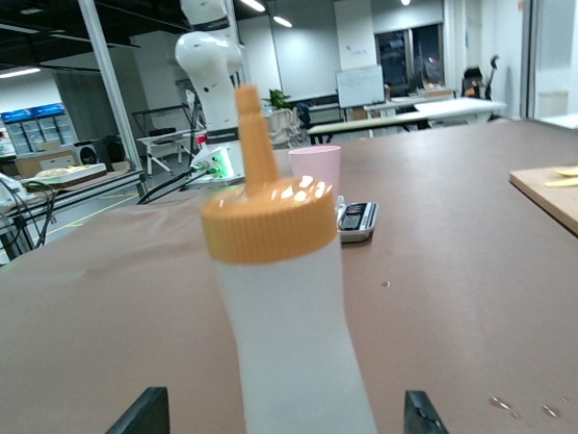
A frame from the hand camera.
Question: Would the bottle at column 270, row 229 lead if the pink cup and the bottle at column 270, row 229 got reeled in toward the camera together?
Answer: yes

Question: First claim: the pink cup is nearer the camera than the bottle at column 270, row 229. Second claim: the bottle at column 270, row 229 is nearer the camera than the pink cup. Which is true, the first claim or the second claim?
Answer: the second claim

